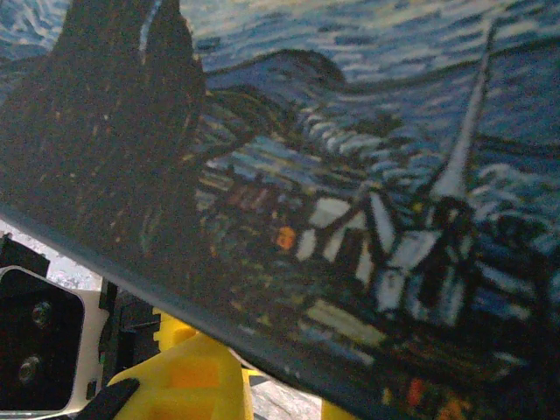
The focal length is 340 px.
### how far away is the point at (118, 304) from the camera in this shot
0.158 meters.

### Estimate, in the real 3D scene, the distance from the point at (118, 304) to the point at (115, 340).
0.016 meters.

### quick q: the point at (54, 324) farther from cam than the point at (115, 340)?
No.

